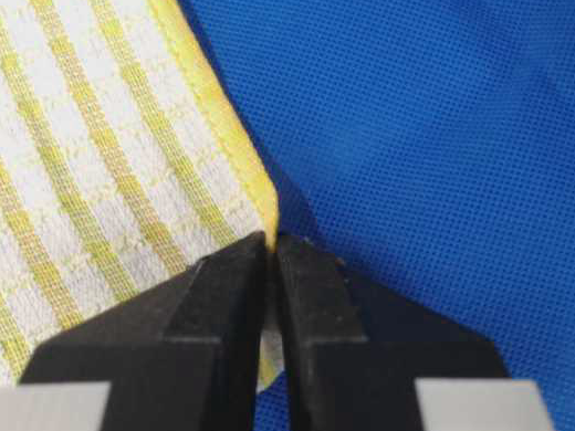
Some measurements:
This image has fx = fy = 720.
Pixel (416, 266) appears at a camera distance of 161 millimeters.
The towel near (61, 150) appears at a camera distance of 169 millimeters.
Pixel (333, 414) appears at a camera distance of 74 millimeters.
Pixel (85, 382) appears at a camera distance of 77 millimeters.
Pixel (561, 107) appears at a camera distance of 171 millimeters.
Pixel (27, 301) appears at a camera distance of 164 millimeters.
